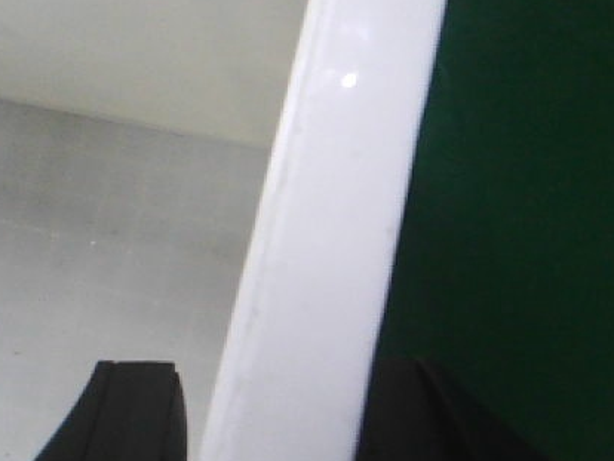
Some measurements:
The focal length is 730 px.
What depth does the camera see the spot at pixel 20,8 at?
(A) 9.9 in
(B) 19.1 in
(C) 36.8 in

A

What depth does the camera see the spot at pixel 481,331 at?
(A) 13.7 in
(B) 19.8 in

A

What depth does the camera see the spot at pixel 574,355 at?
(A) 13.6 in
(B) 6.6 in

A

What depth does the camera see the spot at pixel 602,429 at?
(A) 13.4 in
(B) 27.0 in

A

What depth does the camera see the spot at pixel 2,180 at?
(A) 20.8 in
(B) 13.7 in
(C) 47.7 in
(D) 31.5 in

B

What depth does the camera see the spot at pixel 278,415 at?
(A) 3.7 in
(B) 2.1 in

A

